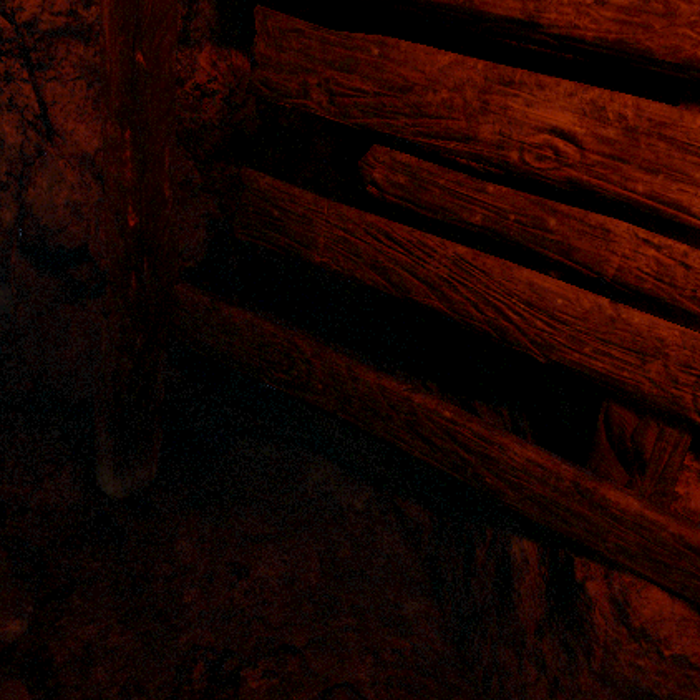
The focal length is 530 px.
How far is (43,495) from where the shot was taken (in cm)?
249

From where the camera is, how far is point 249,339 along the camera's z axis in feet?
6.66

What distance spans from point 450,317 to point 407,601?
1407mm

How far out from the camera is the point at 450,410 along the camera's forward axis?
1.74m

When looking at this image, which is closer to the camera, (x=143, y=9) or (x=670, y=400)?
(x=670, y=400)

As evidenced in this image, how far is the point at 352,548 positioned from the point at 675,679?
134 cm

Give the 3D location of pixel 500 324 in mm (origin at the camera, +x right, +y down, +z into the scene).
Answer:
(443, -80, 1522)

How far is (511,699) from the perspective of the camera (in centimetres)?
195

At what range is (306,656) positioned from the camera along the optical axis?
2058 millimetres

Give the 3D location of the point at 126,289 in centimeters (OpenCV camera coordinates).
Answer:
(-79, -23, 197)

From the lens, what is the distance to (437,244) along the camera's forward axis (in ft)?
5.01

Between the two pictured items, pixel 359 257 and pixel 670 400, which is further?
pixel 359 257

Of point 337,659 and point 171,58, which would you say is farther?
point 337,659

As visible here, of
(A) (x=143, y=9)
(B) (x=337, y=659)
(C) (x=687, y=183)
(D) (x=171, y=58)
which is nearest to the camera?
(C) (x=687, y=183)

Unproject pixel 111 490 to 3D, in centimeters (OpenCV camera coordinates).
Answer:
(-103, 59, 249)

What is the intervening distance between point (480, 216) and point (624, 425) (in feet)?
2.45

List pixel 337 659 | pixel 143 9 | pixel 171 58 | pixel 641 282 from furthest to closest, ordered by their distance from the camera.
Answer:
pixel 337 659 > pixel 171 58 > pixel 143 9 > pixel 641 282

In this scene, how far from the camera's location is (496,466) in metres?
1.70

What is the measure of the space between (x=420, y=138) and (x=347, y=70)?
29 cm

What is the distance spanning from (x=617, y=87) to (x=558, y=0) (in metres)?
0.46

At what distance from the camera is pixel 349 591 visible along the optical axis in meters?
2.35

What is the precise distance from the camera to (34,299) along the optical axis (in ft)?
10.4

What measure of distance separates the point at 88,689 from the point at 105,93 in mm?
1942
